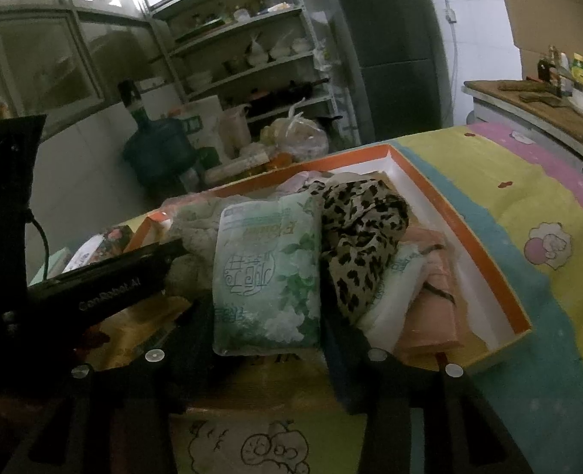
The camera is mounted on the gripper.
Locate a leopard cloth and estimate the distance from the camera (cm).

365,233, 12.6 cm

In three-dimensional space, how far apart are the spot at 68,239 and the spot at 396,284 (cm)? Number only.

76.0

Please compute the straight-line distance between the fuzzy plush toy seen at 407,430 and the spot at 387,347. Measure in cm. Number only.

no fuzzy plush toy in this image

